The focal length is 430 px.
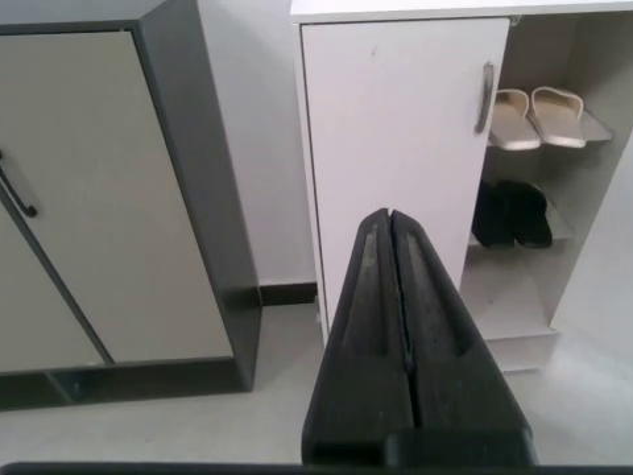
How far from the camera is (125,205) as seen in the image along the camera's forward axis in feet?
1.934

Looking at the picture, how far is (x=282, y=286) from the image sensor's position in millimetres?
1016

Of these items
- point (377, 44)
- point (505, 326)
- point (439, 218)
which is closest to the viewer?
point (377, 44)

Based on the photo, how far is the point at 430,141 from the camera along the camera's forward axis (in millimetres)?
526

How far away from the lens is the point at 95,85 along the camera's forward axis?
1.611 feet

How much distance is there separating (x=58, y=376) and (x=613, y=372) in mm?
1084

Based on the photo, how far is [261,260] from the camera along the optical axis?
3.202 ft

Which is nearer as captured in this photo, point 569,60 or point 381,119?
point 381,119

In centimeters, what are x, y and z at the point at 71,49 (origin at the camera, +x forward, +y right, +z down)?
(46.7, -25.1, -19.4)

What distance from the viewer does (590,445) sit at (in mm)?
727

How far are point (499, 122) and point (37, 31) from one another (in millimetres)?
579

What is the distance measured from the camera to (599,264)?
648 mm

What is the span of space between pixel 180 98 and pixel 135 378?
1.837 ft

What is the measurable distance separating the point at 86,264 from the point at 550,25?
81.8 centimetres

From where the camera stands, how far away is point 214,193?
70.3cm

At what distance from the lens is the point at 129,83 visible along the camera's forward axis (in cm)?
49.0

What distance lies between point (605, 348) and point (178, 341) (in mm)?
749

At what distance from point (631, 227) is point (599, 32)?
30.1 cm

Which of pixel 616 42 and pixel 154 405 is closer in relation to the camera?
pixel 616 42

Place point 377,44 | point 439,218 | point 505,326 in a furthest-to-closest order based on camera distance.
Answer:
point 505,326, point 439,218, point 377,44

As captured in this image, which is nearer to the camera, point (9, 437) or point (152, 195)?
point (152, 195)

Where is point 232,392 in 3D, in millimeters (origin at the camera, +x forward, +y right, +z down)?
(868, -165, 309)

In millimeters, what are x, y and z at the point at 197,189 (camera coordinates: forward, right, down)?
(614, -164, -67)
